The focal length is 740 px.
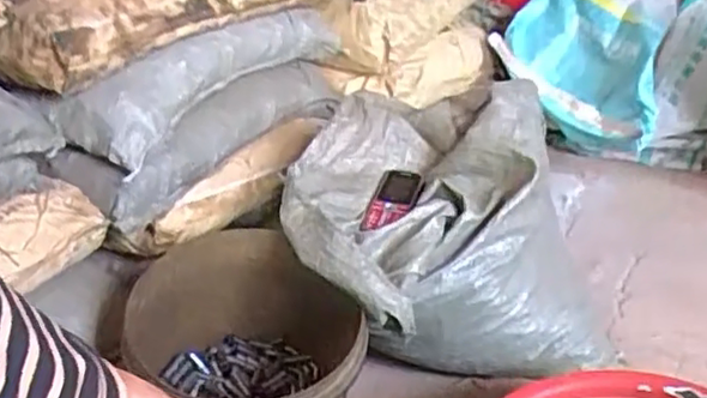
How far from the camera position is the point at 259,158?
108.9 centimetres

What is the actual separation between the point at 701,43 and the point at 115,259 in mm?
1191

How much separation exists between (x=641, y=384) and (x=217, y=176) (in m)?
0.594

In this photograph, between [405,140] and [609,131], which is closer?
[405,140]

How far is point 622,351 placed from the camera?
1069 mm

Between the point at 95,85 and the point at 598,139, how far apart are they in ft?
3.069

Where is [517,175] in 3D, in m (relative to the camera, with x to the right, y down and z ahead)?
(0.206, -0.029, 0.931)

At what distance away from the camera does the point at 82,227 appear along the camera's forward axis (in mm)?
883

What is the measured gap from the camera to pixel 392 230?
35.33 inches

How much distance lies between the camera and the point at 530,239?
93.4 centimetres

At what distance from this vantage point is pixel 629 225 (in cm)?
134.4

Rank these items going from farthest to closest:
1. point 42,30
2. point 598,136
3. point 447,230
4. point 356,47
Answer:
point 598,136 > point 356,47 > point 447,230 > point 42,30

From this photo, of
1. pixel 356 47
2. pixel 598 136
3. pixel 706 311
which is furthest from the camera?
pixel 598 136

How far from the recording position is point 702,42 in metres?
1.482

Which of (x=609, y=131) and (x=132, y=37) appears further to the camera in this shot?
(x=609, y=131)

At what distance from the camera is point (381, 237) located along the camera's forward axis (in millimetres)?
886

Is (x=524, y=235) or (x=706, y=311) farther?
(x=706, y=311)

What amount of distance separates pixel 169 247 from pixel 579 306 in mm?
553

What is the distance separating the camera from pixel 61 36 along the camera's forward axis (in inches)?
31.80

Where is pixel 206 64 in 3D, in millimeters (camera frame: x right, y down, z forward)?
(-198, -182, 998)

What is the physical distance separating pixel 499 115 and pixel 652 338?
0.426 metres

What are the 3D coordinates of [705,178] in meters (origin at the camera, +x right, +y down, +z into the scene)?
(0.697, -0.042, 1.471)

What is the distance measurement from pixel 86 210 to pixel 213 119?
8.90 inches
